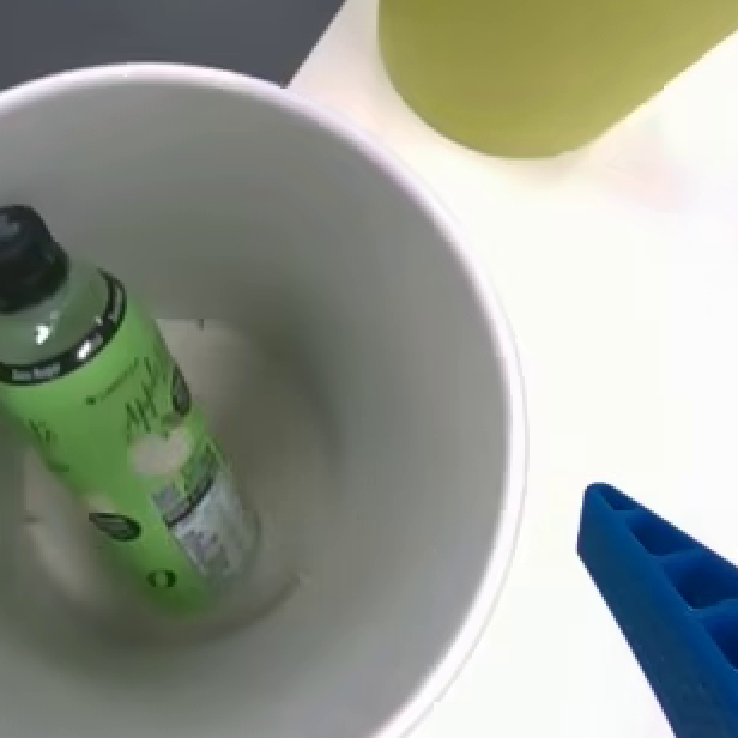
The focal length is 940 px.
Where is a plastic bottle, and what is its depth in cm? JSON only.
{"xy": [109, 446], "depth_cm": 33.0}
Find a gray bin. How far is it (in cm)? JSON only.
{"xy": [434, 626], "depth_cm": 25.2}
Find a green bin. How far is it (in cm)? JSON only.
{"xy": [506, 29], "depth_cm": 38.9}
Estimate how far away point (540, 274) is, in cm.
50.8
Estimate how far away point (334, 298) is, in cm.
37.4
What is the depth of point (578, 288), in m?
0.506
